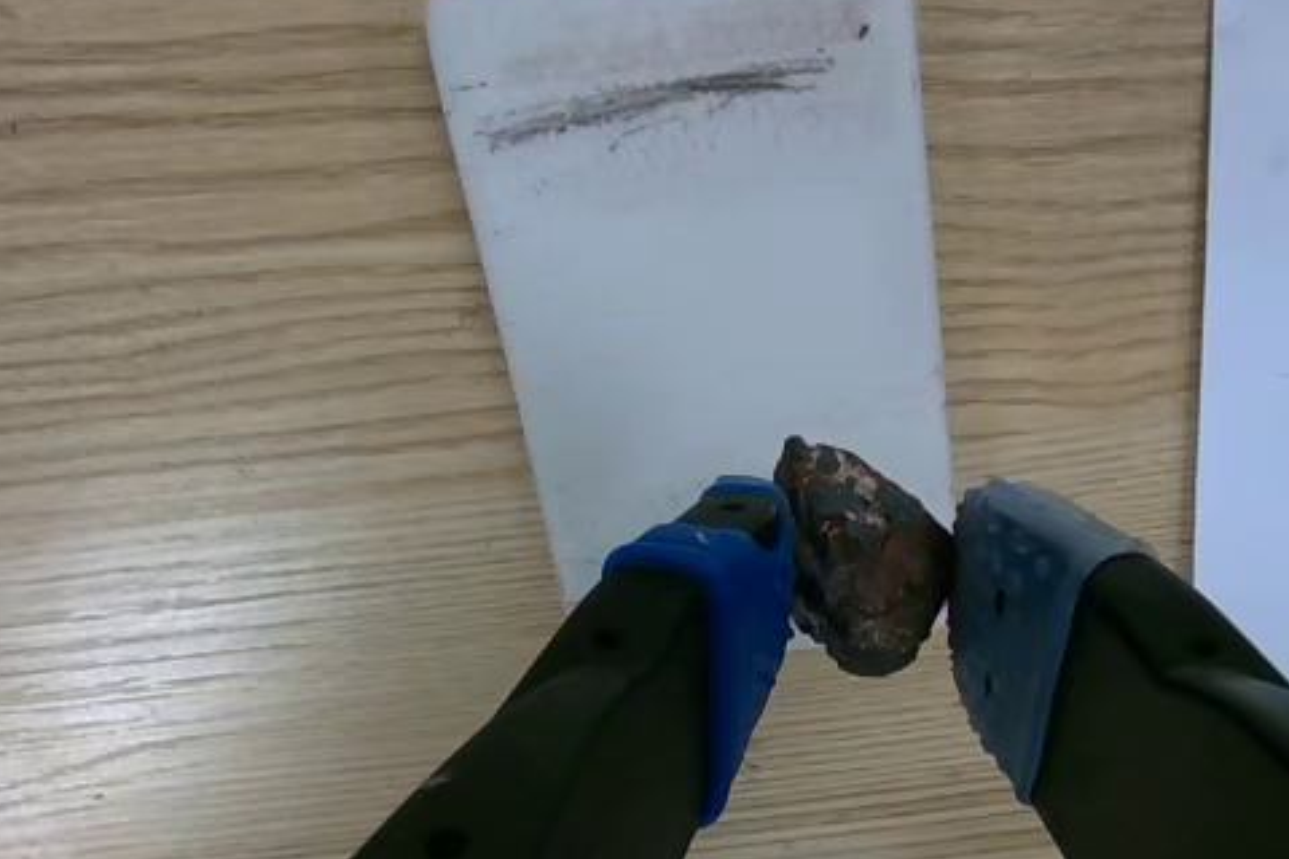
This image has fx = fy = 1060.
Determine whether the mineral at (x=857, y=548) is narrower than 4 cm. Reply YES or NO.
YES.
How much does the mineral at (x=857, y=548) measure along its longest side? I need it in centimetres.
2.9 cm.
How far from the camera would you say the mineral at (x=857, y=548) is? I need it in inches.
5.1 in.
